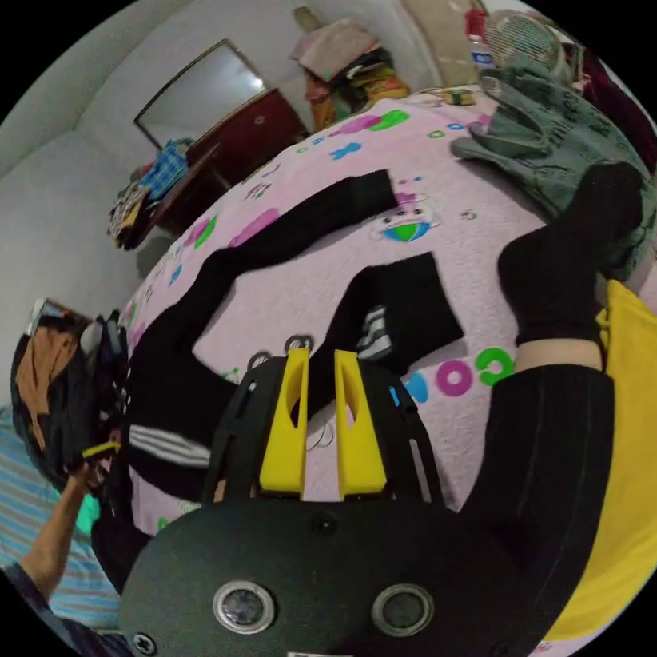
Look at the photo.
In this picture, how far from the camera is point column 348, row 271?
305 millimetres
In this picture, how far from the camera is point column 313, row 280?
328 millimetres
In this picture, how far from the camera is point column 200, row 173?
1466 millimetres
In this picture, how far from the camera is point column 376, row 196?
305 millimetres
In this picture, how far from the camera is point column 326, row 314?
293 millimetres
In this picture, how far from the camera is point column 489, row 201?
247 millimetres
